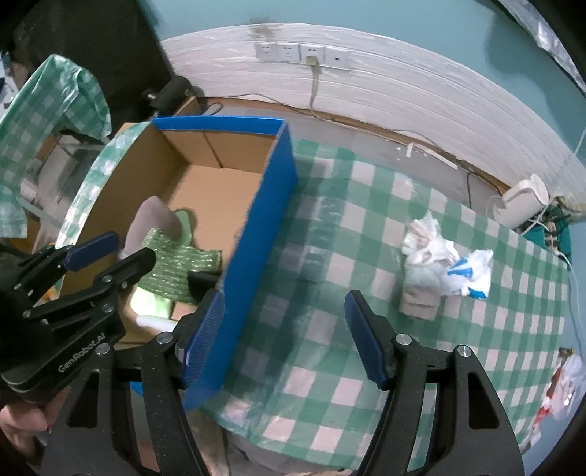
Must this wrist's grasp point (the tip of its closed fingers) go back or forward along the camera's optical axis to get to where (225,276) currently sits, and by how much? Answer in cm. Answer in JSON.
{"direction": "forward", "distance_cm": 3.4}

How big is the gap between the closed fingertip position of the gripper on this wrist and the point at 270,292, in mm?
139

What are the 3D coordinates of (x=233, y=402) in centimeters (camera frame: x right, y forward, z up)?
(-6.1, 21.7, -20.0)

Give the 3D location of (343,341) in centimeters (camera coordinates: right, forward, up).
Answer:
(7.0, 23.5, -12.0)

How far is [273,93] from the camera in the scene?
31.76 inches

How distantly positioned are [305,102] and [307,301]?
2.727ft

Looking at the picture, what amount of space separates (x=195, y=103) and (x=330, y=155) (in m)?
0.920

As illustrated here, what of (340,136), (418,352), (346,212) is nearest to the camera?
(418,352)

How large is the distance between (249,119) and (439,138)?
2.589ft

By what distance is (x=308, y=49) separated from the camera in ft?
1.823

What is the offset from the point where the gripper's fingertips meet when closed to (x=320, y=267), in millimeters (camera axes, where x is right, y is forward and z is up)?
(41, 128, 1)

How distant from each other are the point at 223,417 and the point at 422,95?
36.56 inches

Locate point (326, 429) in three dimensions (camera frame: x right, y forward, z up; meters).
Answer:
(0.052, 0.195, -0.231)

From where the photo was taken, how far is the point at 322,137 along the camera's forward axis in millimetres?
803

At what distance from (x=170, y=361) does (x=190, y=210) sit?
0.294m

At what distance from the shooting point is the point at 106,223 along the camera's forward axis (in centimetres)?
24.7

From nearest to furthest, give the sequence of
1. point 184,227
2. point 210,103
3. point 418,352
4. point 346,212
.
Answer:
point 418,352 < point 346,212 < point 184,227 < point 210,103

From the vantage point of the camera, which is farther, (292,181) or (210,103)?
(210,103)

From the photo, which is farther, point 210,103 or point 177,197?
point 210,103

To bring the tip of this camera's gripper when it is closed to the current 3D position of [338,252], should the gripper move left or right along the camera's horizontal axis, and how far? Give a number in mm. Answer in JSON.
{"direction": "right", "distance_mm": 63}

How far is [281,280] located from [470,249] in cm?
28.1

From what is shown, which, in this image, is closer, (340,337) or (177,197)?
(340,337)

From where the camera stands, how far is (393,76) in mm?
524

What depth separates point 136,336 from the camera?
0.253 metres

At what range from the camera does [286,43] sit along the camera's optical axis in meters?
0.557

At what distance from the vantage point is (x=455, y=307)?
0.237 metres

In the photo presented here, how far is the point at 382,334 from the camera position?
7.7cm
